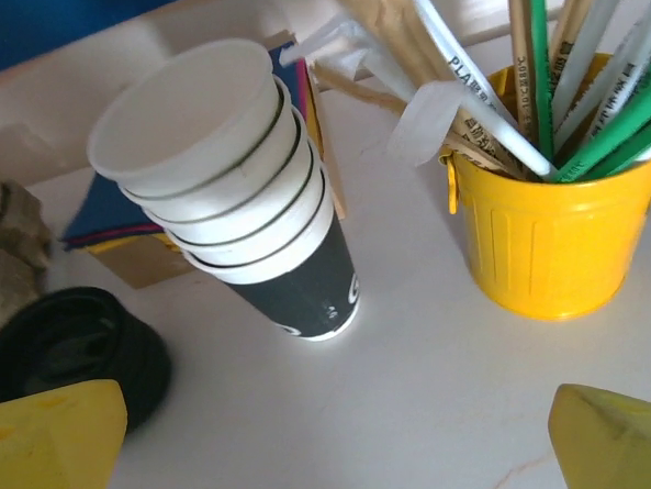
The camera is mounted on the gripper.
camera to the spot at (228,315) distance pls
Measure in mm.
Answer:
The spot at (228,315) sits about 336 millimetres away.
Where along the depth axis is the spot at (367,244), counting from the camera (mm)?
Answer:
Depth: 332 millimetres.
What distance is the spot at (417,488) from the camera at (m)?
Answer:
Depth: 0.222 metres.
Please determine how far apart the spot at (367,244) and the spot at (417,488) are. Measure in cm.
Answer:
Around 16.9 centimetres.
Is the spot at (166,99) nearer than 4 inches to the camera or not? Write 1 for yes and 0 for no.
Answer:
0
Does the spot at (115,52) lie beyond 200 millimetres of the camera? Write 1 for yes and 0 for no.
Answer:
1
